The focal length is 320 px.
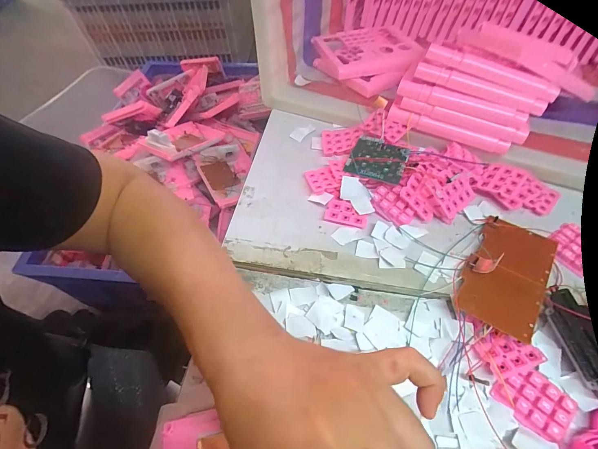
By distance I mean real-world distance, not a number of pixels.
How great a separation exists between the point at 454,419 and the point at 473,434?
0.055ft

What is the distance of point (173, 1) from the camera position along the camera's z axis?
146.5 cm

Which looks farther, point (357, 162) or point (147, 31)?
point (147, 31)

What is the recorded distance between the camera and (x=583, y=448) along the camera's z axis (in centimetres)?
25.6

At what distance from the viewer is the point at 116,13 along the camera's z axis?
1.521m

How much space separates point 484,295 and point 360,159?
211 millimetres

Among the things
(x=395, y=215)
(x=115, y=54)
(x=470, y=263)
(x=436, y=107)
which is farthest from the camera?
(x=115, y=54)

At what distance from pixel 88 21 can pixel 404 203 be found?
194.3 centimetres

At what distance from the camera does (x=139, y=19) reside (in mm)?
1535

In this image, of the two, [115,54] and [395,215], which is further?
[115,54]

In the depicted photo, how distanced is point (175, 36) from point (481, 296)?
179.8 centimetres

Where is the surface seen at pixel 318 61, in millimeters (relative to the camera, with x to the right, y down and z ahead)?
(33, -281, 550)

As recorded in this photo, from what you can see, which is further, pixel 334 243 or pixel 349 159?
pixel 349 159

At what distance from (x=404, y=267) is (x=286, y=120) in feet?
0.994

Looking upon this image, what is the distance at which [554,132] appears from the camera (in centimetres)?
44.4

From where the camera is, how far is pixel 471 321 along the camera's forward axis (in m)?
0.318

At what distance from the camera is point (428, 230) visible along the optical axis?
38.1cm

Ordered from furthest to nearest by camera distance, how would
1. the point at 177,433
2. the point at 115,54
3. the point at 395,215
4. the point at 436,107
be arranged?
the point at 115,54, the point at 436,107, the point at 395,215, the point at 177,433

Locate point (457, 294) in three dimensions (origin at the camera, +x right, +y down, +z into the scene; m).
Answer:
(0.163, 0.072, 0.328)

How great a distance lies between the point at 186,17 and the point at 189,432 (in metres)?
1.773

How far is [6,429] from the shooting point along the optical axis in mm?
184

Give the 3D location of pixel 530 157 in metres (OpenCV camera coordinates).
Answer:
(0.304, -0.088, 0.418)

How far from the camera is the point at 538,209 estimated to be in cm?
39.2
